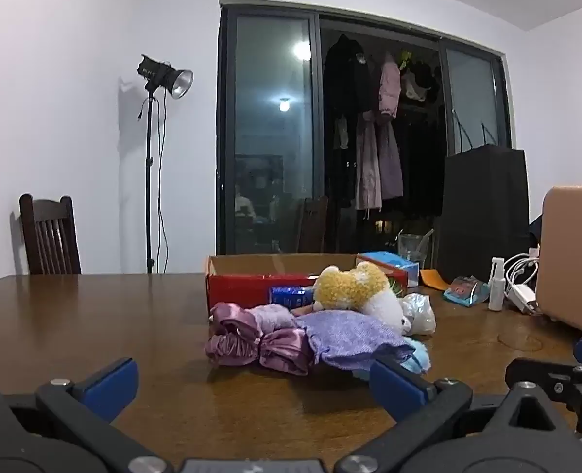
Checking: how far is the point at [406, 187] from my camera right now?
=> 11.6 ft
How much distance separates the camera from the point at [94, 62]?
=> 4.6 ft
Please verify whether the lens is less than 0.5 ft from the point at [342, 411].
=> no
